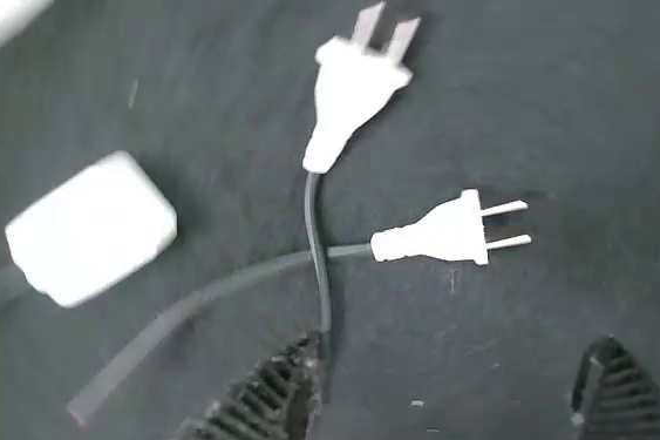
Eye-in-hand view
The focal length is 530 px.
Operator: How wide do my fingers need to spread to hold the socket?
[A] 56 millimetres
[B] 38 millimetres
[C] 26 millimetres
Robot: [B] 38 millimetres
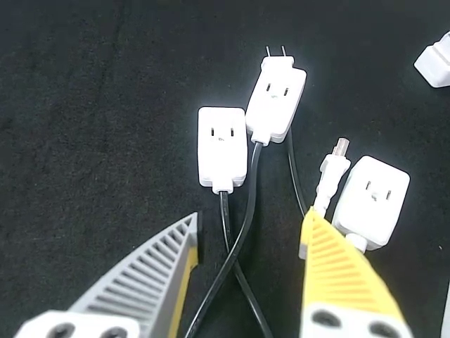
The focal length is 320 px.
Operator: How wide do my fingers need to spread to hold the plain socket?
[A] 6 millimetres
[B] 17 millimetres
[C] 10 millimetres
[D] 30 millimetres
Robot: [D] 30 millimetres
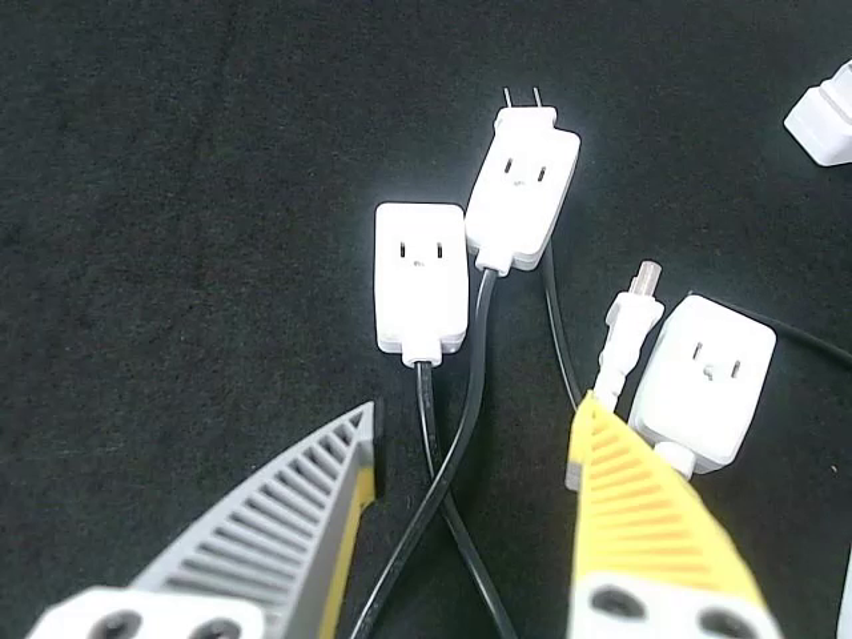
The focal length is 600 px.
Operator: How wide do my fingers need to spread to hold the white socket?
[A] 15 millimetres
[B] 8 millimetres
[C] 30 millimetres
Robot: [C] 30 millimetres
